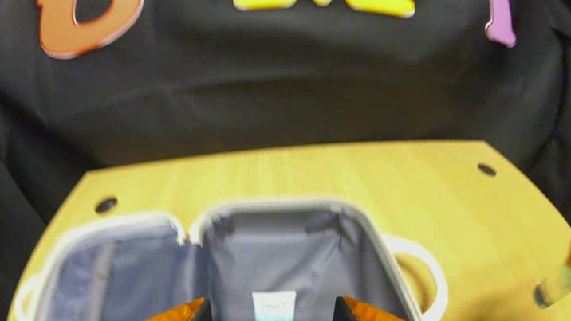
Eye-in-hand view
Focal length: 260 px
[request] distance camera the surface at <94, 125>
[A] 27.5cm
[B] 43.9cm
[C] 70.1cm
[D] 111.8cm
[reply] [B] 43.9cm
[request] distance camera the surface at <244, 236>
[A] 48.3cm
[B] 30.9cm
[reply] [B] 30.9cm
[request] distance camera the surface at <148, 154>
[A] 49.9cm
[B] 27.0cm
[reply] [A] 49.9cm
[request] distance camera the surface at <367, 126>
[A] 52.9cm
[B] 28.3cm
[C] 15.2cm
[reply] [A] 52.9cm
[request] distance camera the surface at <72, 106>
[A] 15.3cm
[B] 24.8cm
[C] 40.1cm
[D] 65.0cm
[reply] [C] 40.1cm
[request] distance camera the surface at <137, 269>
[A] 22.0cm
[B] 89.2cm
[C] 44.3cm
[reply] [A] 22.0cm
